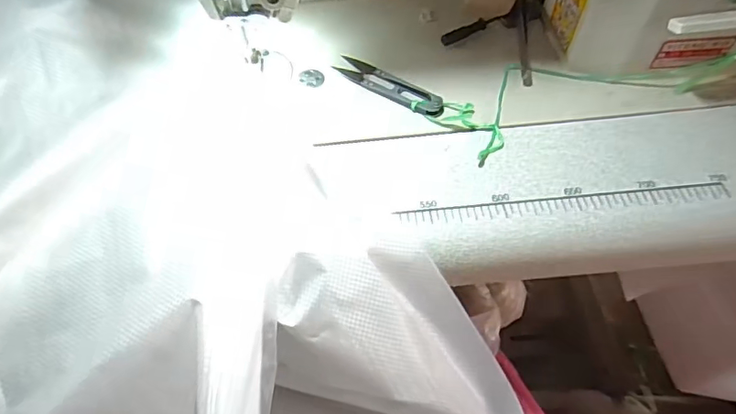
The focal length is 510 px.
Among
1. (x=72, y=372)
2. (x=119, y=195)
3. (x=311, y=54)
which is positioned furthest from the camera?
(x=311, y=54)

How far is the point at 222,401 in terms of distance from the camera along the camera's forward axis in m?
0.260

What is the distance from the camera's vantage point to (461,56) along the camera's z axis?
430 millimetres

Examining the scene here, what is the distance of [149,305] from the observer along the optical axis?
0.294m

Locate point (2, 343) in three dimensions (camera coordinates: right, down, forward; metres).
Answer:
(-0.226, 0.084, 0.307)

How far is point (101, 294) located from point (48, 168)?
0.292ft

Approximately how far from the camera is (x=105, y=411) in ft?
0.907

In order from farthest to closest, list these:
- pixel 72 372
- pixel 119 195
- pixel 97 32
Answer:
pixel 97 32, pixel 119 195, pixel 72 372

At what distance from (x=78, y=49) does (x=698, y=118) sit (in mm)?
453

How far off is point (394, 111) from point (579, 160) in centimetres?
13.7

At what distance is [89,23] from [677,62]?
448 millimetres

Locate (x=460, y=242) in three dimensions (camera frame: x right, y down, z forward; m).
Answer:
(0.060, 0.023, 0.342)

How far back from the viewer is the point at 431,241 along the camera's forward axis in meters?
0.339

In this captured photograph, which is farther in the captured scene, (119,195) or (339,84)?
(339,84)

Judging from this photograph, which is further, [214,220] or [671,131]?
[671,131]

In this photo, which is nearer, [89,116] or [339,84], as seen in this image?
[89,116]

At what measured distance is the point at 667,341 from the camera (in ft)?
1.584

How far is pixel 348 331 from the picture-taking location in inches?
12.46

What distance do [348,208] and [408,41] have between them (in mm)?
178

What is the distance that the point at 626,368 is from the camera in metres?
0.886

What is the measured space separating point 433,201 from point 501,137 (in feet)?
0.249

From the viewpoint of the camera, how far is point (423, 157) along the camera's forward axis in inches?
14.88

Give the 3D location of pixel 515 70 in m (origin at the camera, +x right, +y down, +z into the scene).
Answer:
(0.119, -0.110, 0.419)
